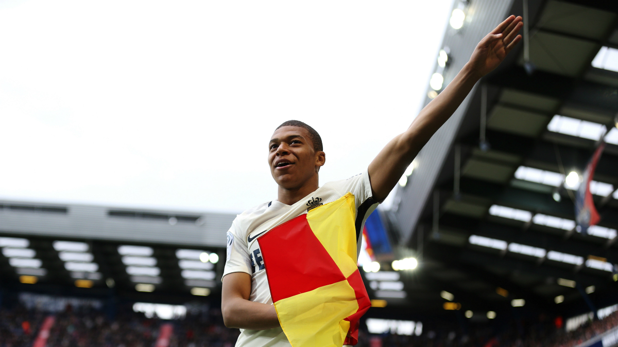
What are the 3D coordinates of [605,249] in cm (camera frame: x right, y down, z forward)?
(1334, 342, 2128)

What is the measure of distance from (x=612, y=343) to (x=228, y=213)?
1867 centimetres

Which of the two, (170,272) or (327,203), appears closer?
(327,203)

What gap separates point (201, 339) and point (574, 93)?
27.4 m

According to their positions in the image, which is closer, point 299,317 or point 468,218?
point 299,317

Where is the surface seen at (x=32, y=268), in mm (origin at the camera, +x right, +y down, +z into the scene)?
(-19268, 6644, 33031)

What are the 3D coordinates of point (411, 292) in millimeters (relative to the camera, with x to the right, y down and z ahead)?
(7095, 8293, 32875)

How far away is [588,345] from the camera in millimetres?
19641

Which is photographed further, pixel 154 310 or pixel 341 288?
pixel 154 310

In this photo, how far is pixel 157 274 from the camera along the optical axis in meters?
33.0

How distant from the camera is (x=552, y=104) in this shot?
1450 cm

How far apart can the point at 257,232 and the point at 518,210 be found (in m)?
20.9

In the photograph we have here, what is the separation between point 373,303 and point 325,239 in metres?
33.4

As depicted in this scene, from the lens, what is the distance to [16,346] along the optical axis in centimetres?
3091

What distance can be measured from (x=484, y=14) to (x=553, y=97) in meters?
3.39

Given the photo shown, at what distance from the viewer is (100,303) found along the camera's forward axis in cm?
3522

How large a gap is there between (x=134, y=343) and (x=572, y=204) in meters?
27.3

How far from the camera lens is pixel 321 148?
238 cm

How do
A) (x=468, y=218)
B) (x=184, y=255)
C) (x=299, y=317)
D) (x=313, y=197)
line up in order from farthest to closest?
(x=184, y=255), (x=468, y=218), (x=313, y=197), (x=299, y=317)

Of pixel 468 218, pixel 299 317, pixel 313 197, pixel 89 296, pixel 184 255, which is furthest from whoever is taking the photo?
pixel 89 296

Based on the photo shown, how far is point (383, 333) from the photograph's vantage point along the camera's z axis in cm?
3438

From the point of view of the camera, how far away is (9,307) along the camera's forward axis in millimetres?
34562

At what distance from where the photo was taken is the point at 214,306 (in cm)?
3522
